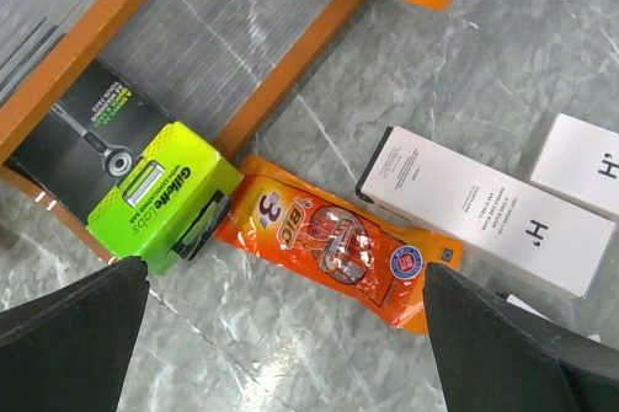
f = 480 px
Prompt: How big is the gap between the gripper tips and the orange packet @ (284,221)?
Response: That's about 0.215 metres.

